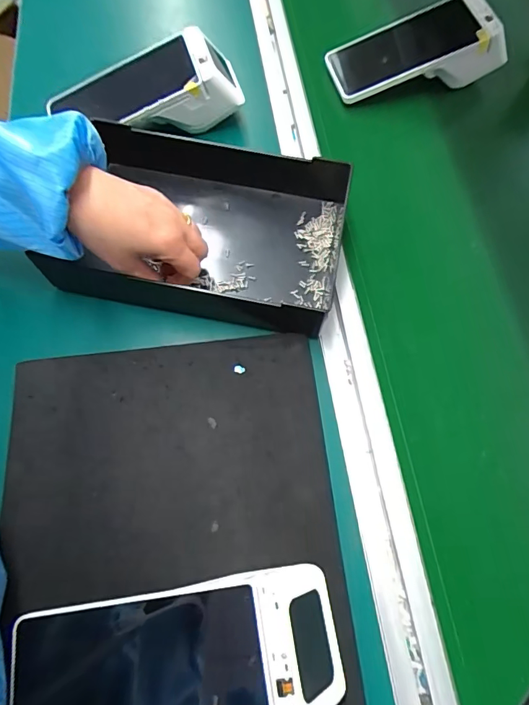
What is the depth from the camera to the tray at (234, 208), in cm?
40.0
